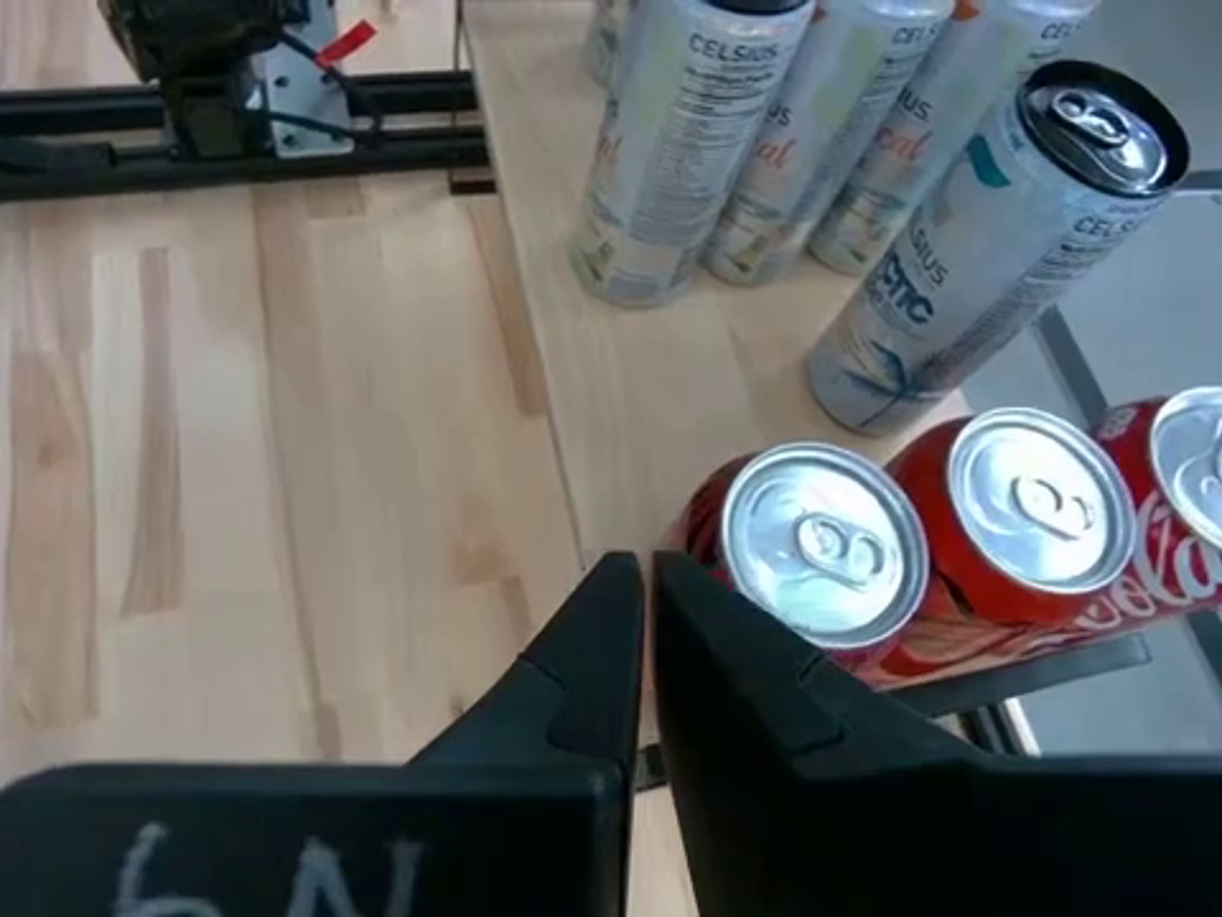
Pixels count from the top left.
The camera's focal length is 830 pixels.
Before I do anything, I need to know how wide the canned beverage at (1075, 161) is. Give it in mm. No need to be exact. Answer: 50
Estimate depth: the canned beverage at (1075, 161). Give it in mm. No need to be exact. Answer: 232
How far does the canned beverage at (1075, 161) extend at its longest? Give it in mm. No need to be exact. Answer: 156
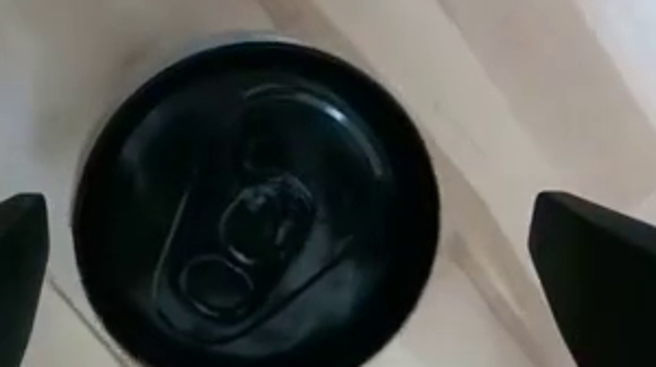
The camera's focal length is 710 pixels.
Before I do anything, I need to know how wide the dark lid at (254, 212) is. Give it in mm. No need to be exact. Answer: 53
Estimate depth: the dark lid at (254, 212). Give it in mm. No need to be exact. Answer: 104
